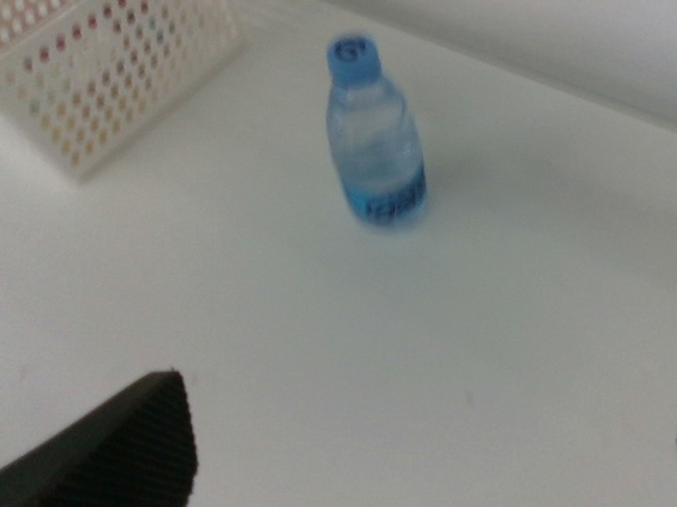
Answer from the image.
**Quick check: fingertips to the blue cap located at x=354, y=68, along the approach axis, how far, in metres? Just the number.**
0.288

